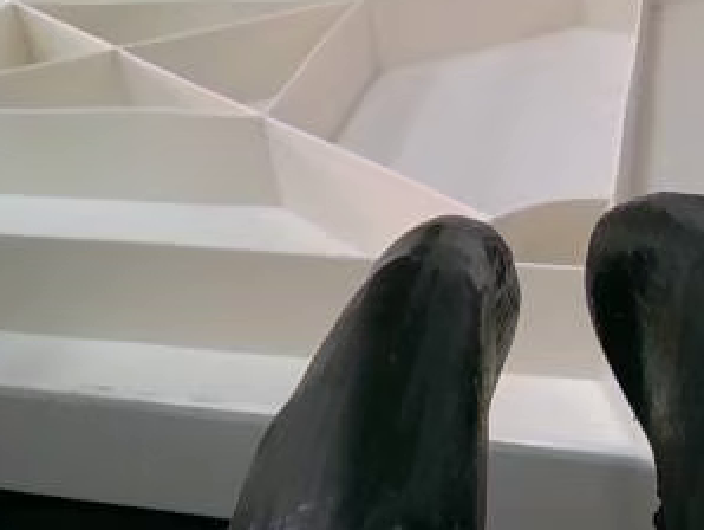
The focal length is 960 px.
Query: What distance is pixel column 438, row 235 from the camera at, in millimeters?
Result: around 87 mm
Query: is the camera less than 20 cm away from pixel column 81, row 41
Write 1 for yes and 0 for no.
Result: 0
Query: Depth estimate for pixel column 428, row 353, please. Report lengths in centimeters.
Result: around 7.1 cm
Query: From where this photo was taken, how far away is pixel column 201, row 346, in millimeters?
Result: around 220 mm
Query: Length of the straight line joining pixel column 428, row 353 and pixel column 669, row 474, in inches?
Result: around 0.9 in
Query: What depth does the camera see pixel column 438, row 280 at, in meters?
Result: around 0.078 m
